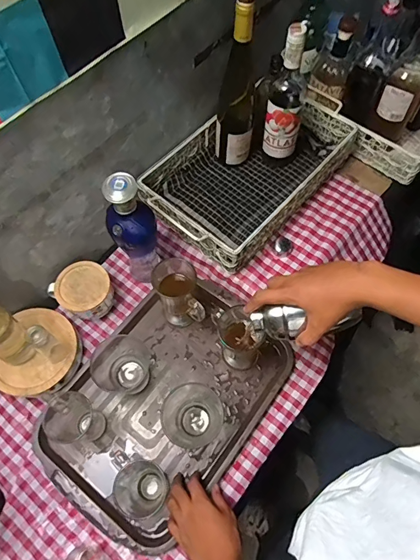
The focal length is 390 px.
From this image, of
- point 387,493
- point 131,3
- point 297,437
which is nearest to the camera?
point 387,493

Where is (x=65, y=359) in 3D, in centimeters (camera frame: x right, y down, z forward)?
(-25.3, 13.9, 68.6)

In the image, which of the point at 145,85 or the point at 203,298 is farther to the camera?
the point at 203,298

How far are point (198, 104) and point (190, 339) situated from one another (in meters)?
0.451

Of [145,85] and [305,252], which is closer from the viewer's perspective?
[145,85]

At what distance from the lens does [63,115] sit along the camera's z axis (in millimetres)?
554

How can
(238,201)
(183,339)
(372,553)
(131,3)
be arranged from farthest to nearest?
1. (238,201)
2. (183,339)
3. (131,3)
4. (372,553)

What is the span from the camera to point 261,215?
0.806m

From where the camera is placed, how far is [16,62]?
1.497 feet

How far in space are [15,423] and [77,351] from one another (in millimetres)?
156

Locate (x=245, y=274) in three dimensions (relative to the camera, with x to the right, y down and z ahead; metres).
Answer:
(0.068, -0.011, 0.750)

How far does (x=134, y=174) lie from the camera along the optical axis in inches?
28.89

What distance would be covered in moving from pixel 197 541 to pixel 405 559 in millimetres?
311

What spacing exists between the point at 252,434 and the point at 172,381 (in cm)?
16.5

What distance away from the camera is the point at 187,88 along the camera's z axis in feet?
2.336

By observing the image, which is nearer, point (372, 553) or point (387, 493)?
point (372, 553)

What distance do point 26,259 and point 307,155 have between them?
0.604 m

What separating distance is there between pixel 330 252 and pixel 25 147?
55.3 cm

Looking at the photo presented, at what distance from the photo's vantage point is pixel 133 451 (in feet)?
2.160

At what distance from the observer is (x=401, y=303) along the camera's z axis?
433mm

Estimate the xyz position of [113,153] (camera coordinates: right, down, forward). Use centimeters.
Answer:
(-16.5, -21.7, 67.2)

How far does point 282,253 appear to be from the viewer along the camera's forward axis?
0.758 metres

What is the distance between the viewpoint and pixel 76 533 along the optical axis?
60.5cm
